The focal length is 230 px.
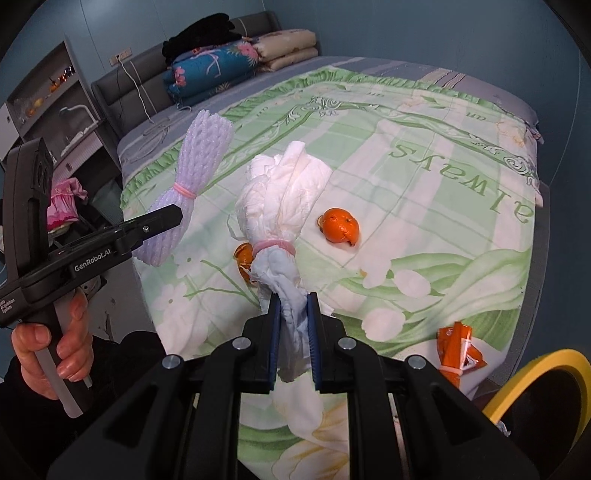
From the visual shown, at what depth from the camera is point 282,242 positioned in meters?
0.13

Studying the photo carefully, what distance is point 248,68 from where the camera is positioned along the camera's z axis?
49.41 inches

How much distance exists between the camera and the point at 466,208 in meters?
0.31

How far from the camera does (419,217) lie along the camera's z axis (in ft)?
1.07

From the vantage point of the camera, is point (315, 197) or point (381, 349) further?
point (381, 349)

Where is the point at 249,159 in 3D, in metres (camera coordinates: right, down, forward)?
(-0.118, -0.204, 0.553)

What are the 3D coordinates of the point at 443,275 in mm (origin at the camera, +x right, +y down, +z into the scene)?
(196, 47, 258)

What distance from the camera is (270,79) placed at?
1.17 m

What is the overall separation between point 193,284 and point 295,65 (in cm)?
177.9

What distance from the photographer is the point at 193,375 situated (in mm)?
63

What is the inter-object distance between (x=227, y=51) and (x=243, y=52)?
0.11 meters

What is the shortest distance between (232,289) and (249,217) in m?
0.21

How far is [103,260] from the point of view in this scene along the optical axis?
0.10 metres

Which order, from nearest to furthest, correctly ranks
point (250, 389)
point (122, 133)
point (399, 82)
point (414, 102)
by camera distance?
point (250, 389) → point (414, 102) → point (399, 82) → point (122, 133)

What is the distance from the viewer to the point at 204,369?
65 mm

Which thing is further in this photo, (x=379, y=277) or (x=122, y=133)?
(x=122, y=133)

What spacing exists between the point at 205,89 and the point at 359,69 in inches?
38.45

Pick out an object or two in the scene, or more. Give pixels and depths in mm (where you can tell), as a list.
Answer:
- green bedspread (425, 207): 333 mm
- orange wrapper (457, 347): 169 mm
- yellow-rimmed bin (538, 386)
- tissue (279, 199): 138 mm
- foam net (189, 177)
